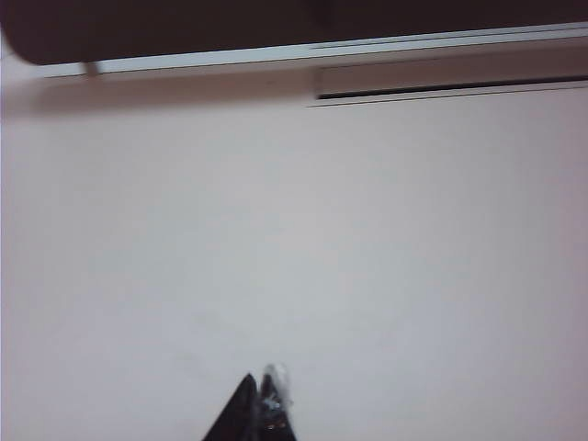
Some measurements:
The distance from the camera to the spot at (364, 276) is 26.4 cm.
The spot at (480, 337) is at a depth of 22.4 cm.
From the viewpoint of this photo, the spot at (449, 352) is 21.9 cm away.
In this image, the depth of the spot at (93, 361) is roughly 23.3 cm.
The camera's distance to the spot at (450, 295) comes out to 24.7 cm.
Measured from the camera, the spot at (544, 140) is 36.8 cm away.
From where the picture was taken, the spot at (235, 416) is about 8.0 cm away.
